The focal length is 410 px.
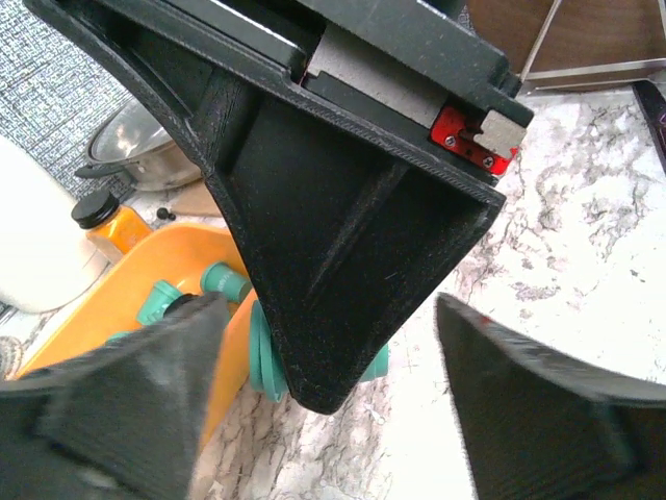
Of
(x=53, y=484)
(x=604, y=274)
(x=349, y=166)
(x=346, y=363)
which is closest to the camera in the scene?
(x=53, y=484)

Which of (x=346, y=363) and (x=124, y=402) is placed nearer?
(x=124, y=402)

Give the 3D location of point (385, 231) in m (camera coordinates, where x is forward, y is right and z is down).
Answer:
(0.092, 0.012, -0.004)

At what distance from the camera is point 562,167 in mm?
376

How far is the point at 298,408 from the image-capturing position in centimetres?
30.0

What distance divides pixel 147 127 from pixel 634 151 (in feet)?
2.047

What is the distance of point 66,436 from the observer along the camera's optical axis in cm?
6.4

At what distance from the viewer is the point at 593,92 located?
1.412 feet

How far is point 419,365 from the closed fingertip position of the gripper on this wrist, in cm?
17.3

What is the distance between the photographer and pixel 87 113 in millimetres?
594

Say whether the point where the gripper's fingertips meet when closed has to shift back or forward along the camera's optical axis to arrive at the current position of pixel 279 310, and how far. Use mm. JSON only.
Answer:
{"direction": "back", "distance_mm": 47}

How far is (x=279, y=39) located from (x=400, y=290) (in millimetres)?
59

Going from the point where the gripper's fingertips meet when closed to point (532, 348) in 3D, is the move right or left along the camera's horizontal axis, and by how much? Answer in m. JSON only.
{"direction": "right", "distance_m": 0.051}

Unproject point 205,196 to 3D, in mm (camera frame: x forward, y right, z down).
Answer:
(512, -160, -69)

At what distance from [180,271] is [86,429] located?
363mm

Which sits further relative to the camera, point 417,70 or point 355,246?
point 355,246

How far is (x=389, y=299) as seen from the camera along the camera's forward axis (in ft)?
0.324

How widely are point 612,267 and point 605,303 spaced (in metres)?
0.033

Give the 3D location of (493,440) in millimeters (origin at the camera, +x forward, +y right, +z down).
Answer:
(94, 38, 44)

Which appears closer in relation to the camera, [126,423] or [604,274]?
[126,423]

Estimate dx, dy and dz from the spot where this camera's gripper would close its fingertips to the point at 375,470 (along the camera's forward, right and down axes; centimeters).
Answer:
(10.7, 3.3, 12.1)

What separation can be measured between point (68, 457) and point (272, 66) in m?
0.074

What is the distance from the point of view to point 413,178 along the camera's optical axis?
87mm

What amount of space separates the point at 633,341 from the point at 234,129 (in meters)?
0.291

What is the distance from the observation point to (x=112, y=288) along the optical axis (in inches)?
14.47

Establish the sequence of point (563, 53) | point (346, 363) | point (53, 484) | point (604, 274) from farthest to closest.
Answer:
point (563, 53) > point (604, 274) > point (346, 363) > point (53, 484)

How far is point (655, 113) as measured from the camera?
380mm
